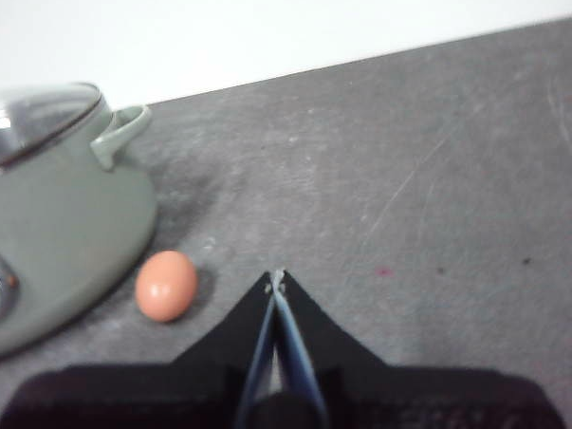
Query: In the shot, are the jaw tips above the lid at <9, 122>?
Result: No
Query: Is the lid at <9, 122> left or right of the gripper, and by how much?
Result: 26.1 cm left
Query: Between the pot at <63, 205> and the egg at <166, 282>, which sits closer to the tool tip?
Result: The egg
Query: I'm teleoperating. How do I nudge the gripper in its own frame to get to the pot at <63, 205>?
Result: 14.9 cm left, 4.0 cm down, 16.4 cm forward
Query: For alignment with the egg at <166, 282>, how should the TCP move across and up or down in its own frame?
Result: 7.7 cm left, 9.1 cm down
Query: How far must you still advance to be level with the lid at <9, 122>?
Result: 30.7 cm
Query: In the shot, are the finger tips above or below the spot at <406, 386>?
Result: Above
